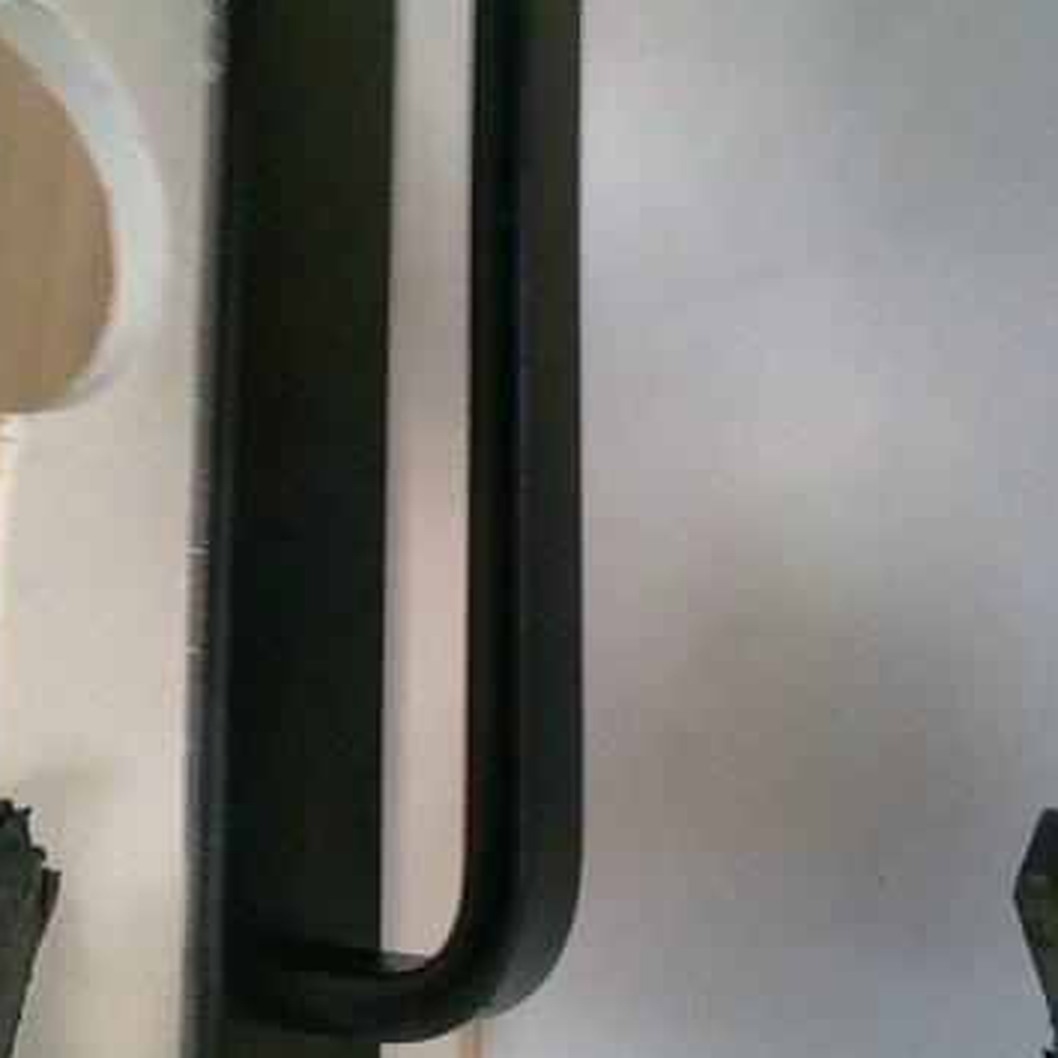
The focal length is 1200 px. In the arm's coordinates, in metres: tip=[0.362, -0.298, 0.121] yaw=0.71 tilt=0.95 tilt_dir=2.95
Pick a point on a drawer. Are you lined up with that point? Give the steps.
Drawer: pixel (527, 494)
Where the gripper would land, going straight down: (520, 846)
Error right in the picture ≈ 0.004 m
Error up in the picture ≈ 0.028 m
Picture right, in the arm's axes = (cos(yaw), sin(yaw)) = (cos(0.71), sin(0.71)) = (0.758, 0.652)
Picture up, in the arm's axes = (-sin(yaw), cos(yaw)) = (-0.652, 0.758)
Move = error right × picture right + error up × picture up = 0.004 × (0.758, 0.652) + 0.028 × (-0.652, 0.758) = (-0.015, 0.024) m
Target = tip + move = (0.362, -0.298) + (-0.015, 0.024) = (0.347, -0.274) m
Length of the move = √((-0.015)² + 0.024²) = 0.028 m
Lined up (within 0.02 m)? 0.028 ≥ 0.02, so no
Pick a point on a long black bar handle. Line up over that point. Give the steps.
Long black bar handle: pixel (524, 434)
Where the gripper would land, going straight down: (520, 846)
Error right in the picture ≈ 0.004 m
Error up in the picture ≈ 0.034 m
Picture right, in the arm's axes = (cos(yaw), sin(yaw)) = (cos(0.71), sin(0.71)) = (0.758, 0.652)
Picture up, in the arm's axes = (-sin(yaw), cos(yaw)) = (-0.652, 0.758)
Move = error right × picture right + error up × picture up = 0.004 × (0.758, 0.652) + 0.034 × (-0.652, 0.758) = (-0.019, 0.028) m
Target = tip + move = (0.362, -0.298) + (-0.019, 0.028) = (0.343, -0.270) m
Length of the move = √((-0.019)² + 0.028²) = 0.034 m
Lined up before the move (within 0.02 m)? 0.034 ≥ 0.02, so no
